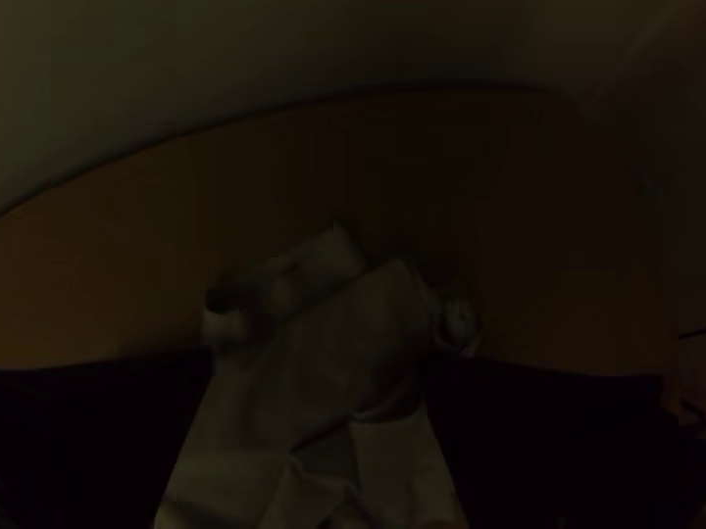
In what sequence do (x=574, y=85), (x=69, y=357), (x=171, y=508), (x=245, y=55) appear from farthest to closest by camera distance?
(x=574, y=85) > (x=245, y=55) > (x=69, y=357) > (x=171, y=508)

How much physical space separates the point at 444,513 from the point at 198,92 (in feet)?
1.55

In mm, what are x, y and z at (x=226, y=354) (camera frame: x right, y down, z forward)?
(-94, 68, 235)

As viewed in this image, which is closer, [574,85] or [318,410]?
[318,410]

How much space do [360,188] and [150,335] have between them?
24.7 cm

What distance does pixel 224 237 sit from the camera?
0.29m

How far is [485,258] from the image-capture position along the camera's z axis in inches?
13.82

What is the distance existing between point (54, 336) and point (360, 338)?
291 millimetres

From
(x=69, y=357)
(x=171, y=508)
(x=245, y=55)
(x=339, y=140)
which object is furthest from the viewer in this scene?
(x=339, y=140)

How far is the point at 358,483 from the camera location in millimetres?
222

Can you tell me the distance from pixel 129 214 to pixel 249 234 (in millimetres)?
128

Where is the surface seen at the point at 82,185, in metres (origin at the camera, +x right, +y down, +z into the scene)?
(-0.290, -0.089, 0.276)

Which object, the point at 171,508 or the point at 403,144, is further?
the point at 403,144

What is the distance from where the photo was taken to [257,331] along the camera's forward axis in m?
0.26

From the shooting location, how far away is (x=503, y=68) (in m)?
0.45

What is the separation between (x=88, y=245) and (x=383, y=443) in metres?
0.33

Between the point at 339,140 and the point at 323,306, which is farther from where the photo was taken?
the point at 339,140

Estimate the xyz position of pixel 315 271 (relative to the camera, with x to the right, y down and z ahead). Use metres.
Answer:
(-0.034, 0.007, 0.303)

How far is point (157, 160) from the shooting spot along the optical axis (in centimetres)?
30.4

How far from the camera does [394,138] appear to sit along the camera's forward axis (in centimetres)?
37.3

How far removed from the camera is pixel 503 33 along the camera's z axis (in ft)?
1.17

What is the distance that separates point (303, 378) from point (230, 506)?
0.12m

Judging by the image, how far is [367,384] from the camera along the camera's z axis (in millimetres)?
247
